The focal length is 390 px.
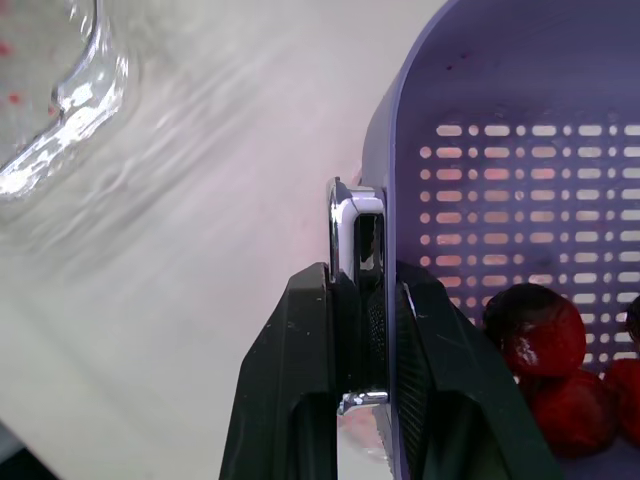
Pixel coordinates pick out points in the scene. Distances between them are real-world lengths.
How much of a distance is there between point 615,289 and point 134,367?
9.32 inches

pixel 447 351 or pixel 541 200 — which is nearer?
pixel 447 351

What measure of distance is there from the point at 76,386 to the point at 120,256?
7.9 centimetres

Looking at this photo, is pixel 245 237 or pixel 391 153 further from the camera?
pixel 245 237

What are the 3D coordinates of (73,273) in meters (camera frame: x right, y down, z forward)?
(-0.143, 0.018, 0.221)

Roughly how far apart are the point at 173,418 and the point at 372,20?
0.869 feet

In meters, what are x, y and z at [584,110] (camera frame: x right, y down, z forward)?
(0.090, -0.046, 0.134)

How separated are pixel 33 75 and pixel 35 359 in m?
0.160

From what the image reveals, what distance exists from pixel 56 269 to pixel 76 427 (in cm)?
9.2

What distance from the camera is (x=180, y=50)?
224 mm

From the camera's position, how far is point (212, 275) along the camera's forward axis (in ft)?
0.750

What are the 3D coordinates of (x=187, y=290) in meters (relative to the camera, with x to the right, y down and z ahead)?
(-0.079, 0.028, 0.227)

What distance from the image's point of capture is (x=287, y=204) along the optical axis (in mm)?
232

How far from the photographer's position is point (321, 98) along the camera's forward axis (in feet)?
0.765

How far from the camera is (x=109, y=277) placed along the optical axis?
8.79 inches

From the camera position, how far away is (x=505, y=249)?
0.130m

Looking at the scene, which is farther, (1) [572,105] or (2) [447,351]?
(1) [572,105]

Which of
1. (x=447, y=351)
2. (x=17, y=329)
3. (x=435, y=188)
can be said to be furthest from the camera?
(x=17, y=329)

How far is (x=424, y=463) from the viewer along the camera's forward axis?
0.211ft

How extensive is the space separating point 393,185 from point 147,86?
0.668 ft

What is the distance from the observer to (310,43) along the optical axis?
0.760 feet

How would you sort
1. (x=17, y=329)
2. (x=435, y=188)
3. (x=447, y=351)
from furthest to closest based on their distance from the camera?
1. (x=17, y=329)
2. (x=435, y=188)
3. (x=447, y=351)

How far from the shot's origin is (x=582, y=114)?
134 millimetres
